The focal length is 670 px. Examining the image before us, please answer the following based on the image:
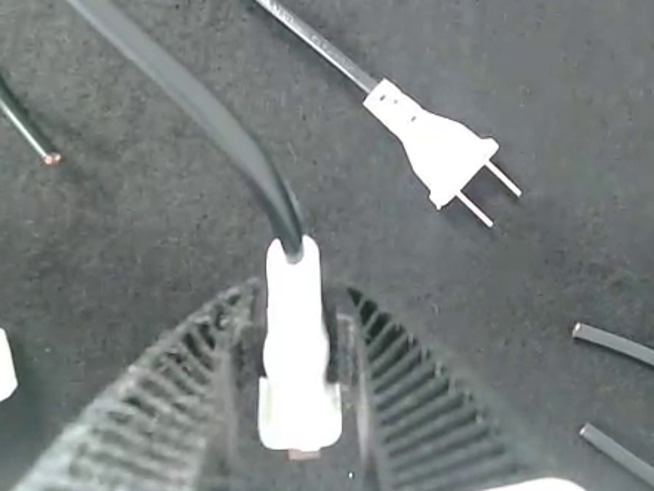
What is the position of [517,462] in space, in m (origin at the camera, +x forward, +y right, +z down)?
(0.089, 0.025, 0.028)

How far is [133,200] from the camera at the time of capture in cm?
20.1

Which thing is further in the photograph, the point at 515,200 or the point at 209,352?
the point at 515,200

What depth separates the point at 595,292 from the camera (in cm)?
19.4

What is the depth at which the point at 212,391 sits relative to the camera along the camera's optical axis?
10.1cm

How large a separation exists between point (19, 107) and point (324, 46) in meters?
0.09

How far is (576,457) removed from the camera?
19.1cm

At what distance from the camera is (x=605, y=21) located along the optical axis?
200 millimetres

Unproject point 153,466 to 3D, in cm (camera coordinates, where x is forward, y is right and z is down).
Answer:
(9.0, -2.3, 2.9)

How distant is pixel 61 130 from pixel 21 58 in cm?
2.6

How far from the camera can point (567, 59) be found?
7.86 inches

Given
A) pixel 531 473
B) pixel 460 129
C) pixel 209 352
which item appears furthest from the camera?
pixel 460 129

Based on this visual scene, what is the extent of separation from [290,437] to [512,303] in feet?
0.33

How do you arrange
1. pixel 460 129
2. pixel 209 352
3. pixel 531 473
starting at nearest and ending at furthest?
pixel 531 473, pixel 209 352, pixel 460 129

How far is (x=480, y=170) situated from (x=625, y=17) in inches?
2.57

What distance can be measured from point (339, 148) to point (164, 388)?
0.11m

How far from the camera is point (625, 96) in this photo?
198mm

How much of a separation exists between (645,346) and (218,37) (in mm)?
156

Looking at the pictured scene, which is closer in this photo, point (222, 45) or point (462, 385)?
point (462, 385)

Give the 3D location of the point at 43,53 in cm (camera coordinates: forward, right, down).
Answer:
(20.6, -8.7, -5.9)

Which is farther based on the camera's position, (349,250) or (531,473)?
(349,250)

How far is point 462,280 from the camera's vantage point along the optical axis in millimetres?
196

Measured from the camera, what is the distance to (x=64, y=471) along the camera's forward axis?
89mm
